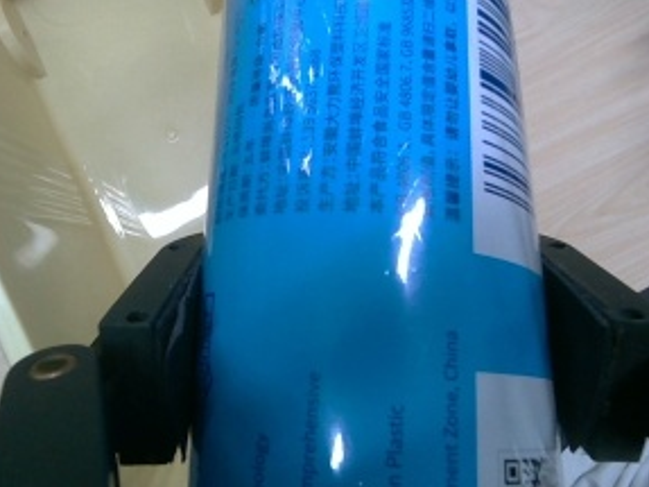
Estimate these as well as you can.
**From where this photo was taken, how far away is the bin seen at (96, 107)?
A) 0.327 metres
B) 0.498 metres**
A) 0.327 metres

**How far is it from the bin seen at (96, 107) over to the white barcode label seen at (500, 186)?
A) 0.322 metres
B) 0.050 metres
C) 0.173 metres
D) 0.093 metres**
A) 0.322 metres

**Estimate depth: the white barcode label seen at (500, 186).
A) 0.076 metres
B) 0.139 metres**
A) 0.076 metres

**camera distance: the spot at pixel (116, 78) less than the spot at pixel (607, 7)?
A) No
B) Yes**
B) Yes

